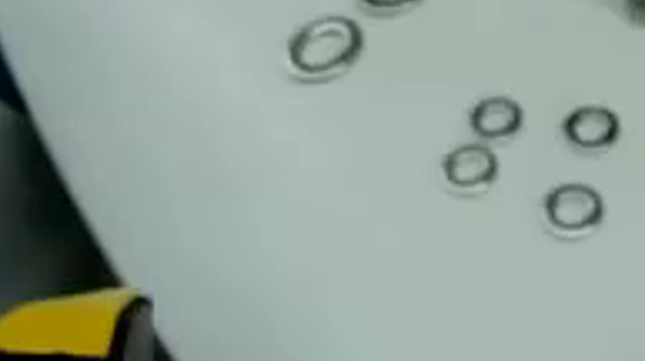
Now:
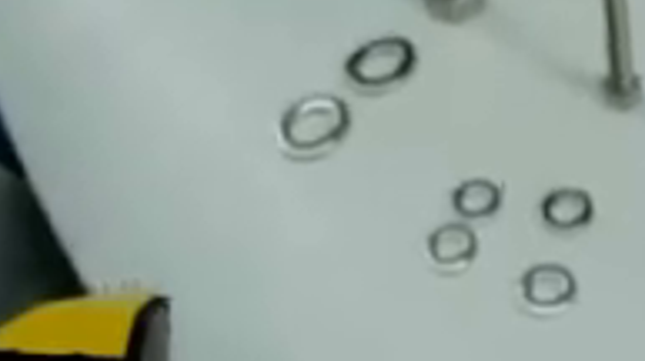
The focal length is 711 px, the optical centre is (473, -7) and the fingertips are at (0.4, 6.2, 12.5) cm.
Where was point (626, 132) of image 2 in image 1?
out of view
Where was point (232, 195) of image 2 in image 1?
[238, 125]
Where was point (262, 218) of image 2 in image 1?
[270, 148]
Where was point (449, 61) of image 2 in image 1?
out of view
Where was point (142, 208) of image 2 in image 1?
[146, 146]
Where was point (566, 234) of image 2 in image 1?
[590, 153]
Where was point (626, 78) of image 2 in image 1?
out of view
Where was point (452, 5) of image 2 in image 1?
out of view
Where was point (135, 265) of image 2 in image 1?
[137, 209]
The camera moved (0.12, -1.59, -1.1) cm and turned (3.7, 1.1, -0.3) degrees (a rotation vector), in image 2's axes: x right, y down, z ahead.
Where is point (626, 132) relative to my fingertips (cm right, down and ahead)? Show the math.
In image 1: out of view, so can't triangulate
Estimated depth ≈ 27.1 cm
Right of the camera ≈ 6.0 cm
Down from the camera ≈ 5.4 cm
Offset = (right, down, depth) - fingertips = (6.0, 5.4, 27.1) - (0.4, 6.2, 12.5) = (5.6, -0.8, 14.6) cm
Is that point where the fingertips would close? no
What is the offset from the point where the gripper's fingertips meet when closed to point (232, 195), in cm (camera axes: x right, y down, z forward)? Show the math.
In image 1: (238, 125)
Lens distortion: too large to triangulate
Estimated depth ≈ 28.2 cm
Right of the camera ≈ -10.3 cm
Down from the camera ≈ 8.6 cm
Offset = (right, down, depth) - fingertips = (-10.3, 8.6, 28.2) - (0.4, 6.2, 12.5) = (-10.7, 2.4, 15.7) cm
Is that point where the fingertips would close? no
